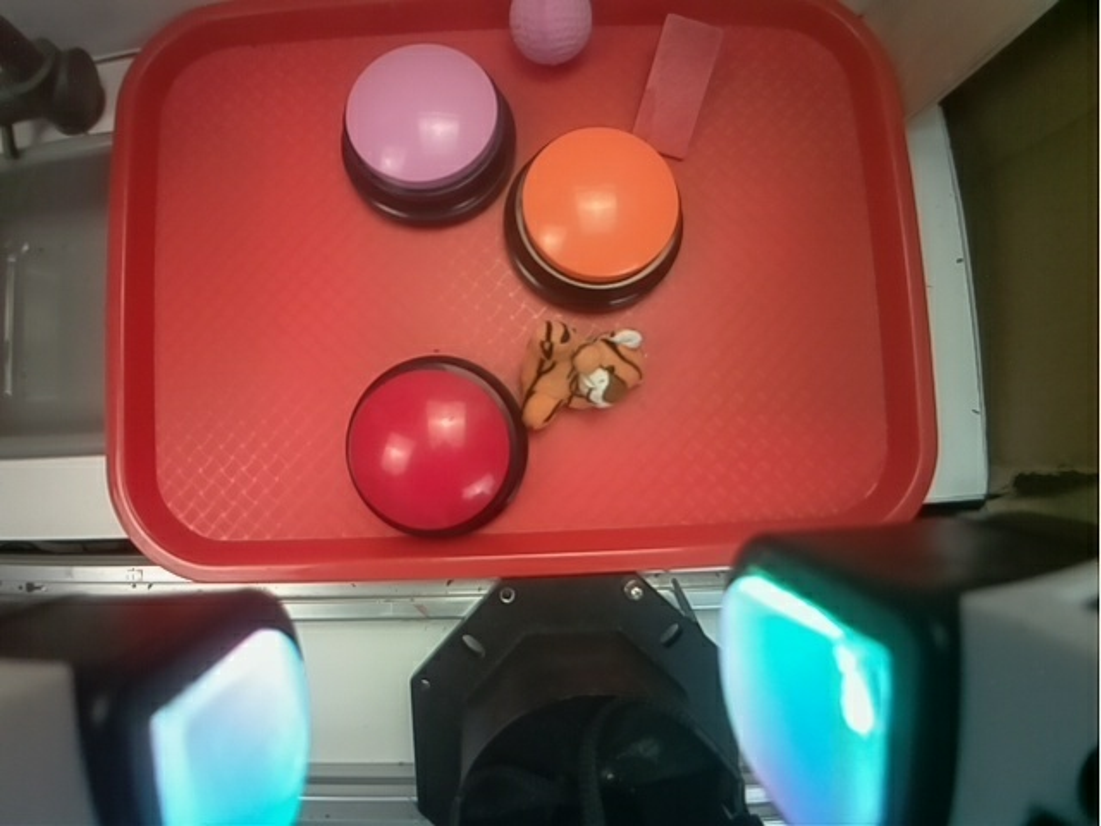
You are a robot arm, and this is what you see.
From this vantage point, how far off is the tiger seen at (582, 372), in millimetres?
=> around 249 millimetres
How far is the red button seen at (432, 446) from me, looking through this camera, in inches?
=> around 9.6 inches
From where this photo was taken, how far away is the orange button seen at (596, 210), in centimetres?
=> around 25.2 centimetres
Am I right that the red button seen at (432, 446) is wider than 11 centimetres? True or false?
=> false
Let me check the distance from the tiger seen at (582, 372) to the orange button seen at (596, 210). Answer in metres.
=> around 0.073 metres
